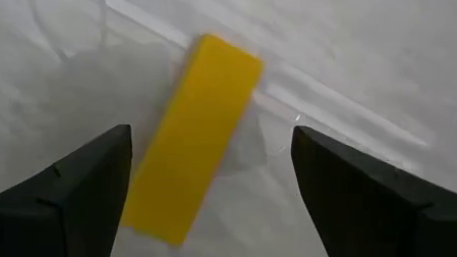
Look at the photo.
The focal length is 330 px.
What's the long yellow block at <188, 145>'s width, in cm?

2.6 centimetres

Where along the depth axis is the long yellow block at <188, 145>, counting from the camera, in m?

0.123 metres

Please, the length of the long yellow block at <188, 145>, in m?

0.076 metres

